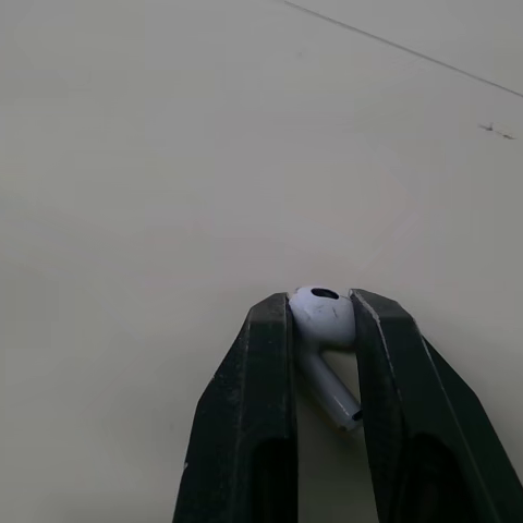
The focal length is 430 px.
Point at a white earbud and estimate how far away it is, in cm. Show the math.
Position in the image: (324, 321)
Edge pixels: (318, 288), (341, 427)
Apparent size = √((341 − 318)² + (427 − 288)²) = 141 px
Actual size ≈ 3.0 cm
Distance from the camera = focal length × actual size / apparent size = 430 × 3.0 / 141 = 9.1 cm
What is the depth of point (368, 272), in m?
0.106
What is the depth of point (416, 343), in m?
0.071
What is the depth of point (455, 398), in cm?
6.4
